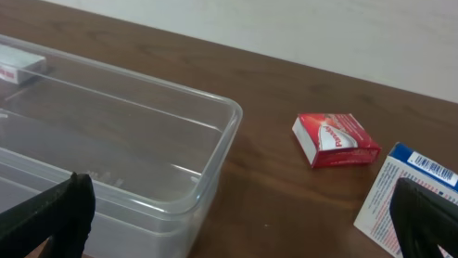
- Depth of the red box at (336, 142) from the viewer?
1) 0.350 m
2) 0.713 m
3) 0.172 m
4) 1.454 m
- 1) 0.350 m
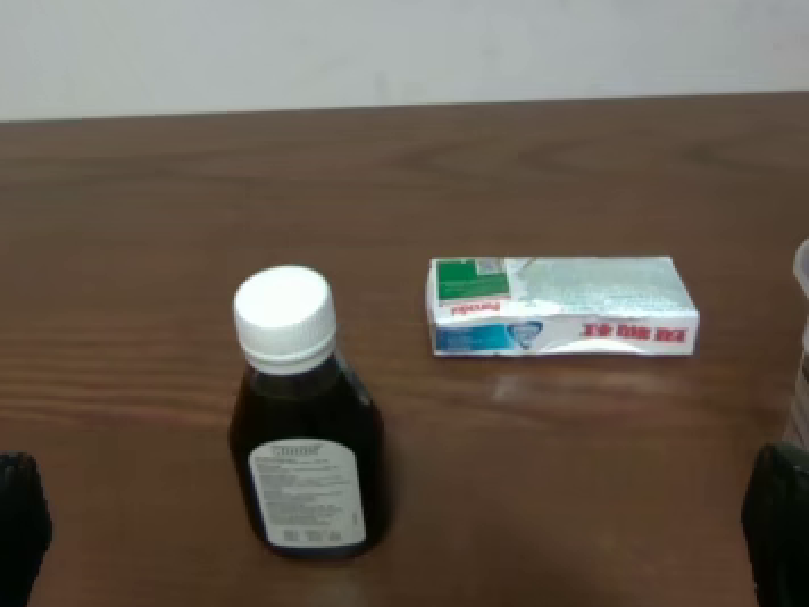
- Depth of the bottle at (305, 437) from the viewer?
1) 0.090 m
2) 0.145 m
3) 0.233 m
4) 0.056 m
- 3) 0.233 m
